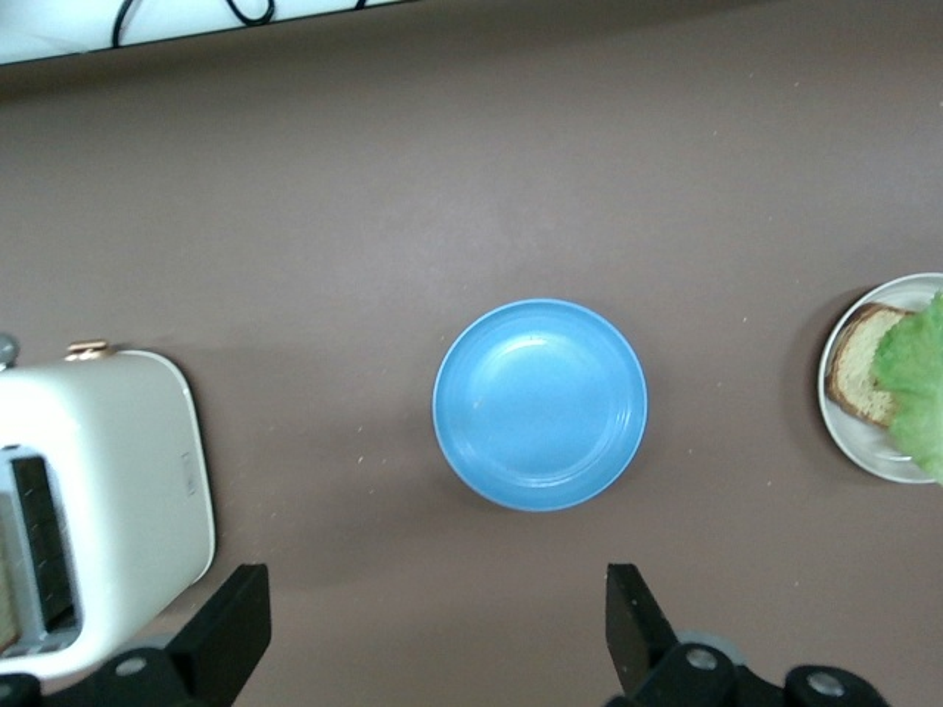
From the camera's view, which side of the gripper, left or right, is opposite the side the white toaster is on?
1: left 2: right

2

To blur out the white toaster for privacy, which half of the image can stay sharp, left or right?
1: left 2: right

2

